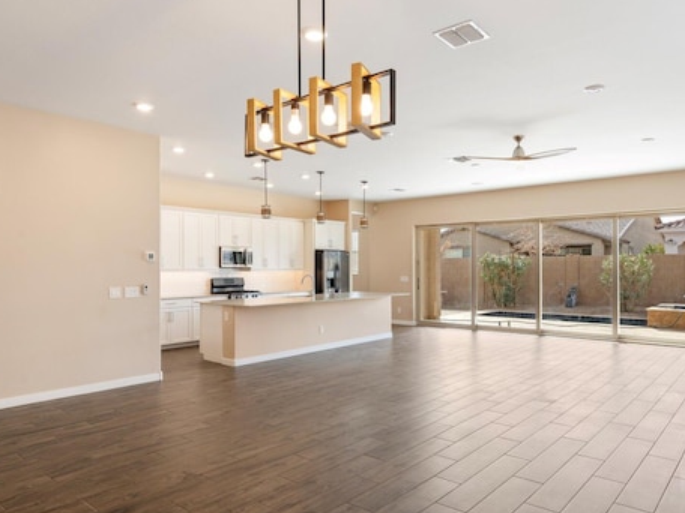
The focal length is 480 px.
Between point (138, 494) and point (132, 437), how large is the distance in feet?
3.66

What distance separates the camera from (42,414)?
4582 millimetres

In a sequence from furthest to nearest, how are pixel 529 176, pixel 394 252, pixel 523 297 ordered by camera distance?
pixel 394 252 → pixel 523 297 → pixel 529 176

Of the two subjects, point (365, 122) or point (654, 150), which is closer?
point (365, 122)

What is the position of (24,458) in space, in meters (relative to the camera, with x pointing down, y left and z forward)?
(1.45, 2.28, 3.54)

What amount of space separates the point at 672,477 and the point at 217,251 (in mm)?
7618

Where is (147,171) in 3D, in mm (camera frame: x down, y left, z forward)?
(-1025, 2343, 5932)

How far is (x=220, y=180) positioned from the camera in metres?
9.06

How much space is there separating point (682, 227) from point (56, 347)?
9.77 meters

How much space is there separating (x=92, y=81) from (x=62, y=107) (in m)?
0.91

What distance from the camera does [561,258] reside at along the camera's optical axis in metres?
9.35

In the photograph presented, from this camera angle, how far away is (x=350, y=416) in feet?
14.2

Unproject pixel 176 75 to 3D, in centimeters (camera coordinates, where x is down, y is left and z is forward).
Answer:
(-155, 141, 420)

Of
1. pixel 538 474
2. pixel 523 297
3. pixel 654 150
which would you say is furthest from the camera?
pixel 523 297

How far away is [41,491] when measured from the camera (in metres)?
3.00

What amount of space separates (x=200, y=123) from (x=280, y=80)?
1660mm

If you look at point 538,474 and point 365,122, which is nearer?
point 365,122

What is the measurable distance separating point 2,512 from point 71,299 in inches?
114

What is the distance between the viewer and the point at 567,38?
337cm

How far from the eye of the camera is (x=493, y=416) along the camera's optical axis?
4255mm

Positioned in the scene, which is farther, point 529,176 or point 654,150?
point 529,176

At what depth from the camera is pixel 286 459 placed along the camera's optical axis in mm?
3390

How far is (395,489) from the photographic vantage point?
2.89 m
